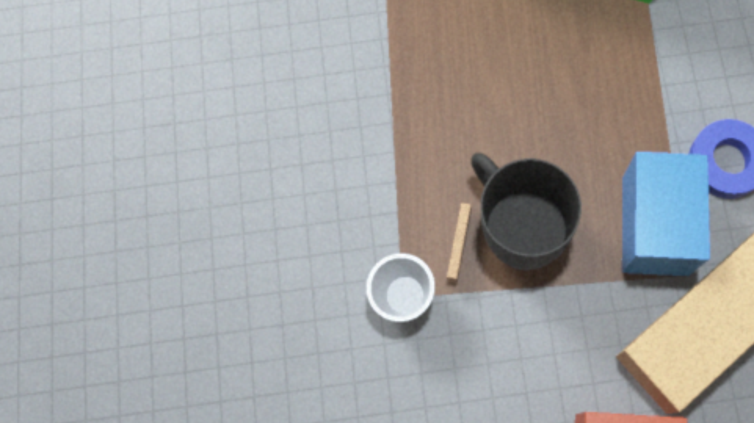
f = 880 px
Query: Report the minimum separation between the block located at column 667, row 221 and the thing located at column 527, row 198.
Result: 4.3 cm.
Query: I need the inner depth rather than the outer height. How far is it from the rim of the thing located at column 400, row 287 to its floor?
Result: 4.1 cm.
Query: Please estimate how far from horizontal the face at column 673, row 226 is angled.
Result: 0 degrees.
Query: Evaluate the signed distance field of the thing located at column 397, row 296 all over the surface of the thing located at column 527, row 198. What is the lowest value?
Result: 5.1 cm.
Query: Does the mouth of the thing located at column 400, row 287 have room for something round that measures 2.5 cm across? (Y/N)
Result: Y.
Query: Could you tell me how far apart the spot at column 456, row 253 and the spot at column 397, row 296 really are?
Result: 6.2 cm.
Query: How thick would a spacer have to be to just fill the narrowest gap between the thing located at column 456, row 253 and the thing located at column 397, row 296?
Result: 1.5 cm.
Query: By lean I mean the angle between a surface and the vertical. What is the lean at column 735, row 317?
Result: 90 degrees.
